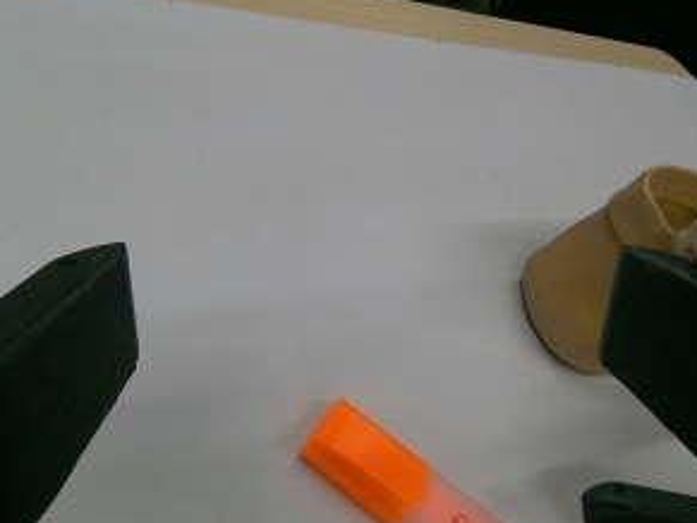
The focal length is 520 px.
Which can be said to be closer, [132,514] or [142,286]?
[132,514]

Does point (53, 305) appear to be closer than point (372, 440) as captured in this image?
Yes

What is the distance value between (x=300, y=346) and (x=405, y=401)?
47 mm

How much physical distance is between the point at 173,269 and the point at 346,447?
96mm

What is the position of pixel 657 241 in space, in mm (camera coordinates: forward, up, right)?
(199, 8, 117)

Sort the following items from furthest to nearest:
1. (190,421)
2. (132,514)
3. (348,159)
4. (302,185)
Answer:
(348,159), (302,185), (190,421), (132,514)

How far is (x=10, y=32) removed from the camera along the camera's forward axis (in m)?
0.254

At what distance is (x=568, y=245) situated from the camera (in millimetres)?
237

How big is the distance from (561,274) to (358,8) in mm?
308

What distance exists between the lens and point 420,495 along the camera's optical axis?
170 mm

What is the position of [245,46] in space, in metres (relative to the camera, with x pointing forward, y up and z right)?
(0.313, 0.130, -0.063)

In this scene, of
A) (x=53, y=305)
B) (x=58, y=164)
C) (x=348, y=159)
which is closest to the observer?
(x=53, y=305)

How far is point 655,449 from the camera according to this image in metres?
0.234

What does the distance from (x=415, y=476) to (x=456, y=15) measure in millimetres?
445

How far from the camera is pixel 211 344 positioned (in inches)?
7.55

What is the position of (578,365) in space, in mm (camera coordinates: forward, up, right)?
(237, -47, 104)

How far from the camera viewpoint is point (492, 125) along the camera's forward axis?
1.158 ft

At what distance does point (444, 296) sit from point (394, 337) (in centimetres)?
3.9

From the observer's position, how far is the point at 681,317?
0.084 meters

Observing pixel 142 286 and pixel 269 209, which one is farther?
pixel 269 209

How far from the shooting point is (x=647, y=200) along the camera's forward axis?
0.674 feet

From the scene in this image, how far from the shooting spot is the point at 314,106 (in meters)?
0.299

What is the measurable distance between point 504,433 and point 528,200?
0.155 m
